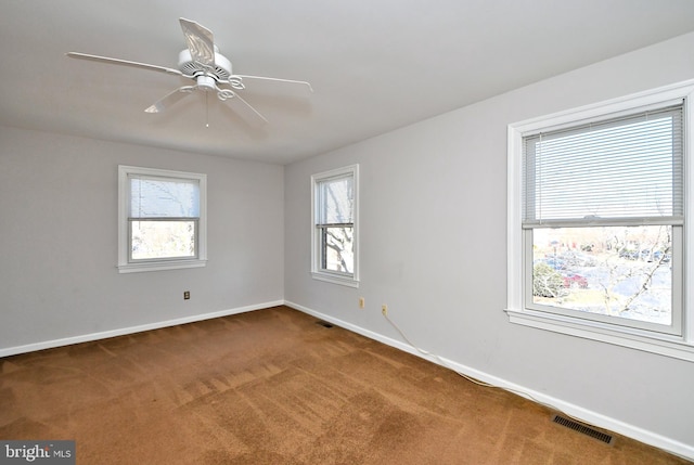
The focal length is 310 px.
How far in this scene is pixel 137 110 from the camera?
9.29 ft

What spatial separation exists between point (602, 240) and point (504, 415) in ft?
4.61

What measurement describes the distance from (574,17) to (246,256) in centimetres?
458

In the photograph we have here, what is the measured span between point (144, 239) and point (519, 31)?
14.7ft

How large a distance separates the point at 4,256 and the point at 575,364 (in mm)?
5365

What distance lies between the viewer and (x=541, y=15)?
1.62 meters

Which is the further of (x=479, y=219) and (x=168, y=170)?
(x=168, y=170)

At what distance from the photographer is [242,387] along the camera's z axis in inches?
103

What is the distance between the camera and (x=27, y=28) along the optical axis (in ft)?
5.50

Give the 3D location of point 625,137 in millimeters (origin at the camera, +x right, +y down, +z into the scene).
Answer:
(1823, -625, 2029)

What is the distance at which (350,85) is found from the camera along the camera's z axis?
7.81 ft

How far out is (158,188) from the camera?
4.19 m

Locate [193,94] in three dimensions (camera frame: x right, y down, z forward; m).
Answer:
(-1.24, -1.11, 2.50)

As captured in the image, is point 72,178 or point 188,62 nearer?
point 188,62

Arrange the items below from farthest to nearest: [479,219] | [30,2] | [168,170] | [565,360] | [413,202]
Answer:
[168,170]
[413,202]
[479,219]
[565,360]
[30,2]

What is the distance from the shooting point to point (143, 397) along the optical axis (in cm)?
246

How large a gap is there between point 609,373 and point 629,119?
5.49 ft

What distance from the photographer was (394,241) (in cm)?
346

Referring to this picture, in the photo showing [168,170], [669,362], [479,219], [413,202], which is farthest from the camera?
[168,170]

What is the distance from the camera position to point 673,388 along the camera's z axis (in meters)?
1.85

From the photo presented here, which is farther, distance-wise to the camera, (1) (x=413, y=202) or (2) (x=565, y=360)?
(1) (x=413, y=202)

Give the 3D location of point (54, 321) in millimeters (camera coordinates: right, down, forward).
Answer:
(-3301, 1004, 3498)

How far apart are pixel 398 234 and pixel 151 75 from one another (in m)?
2.57
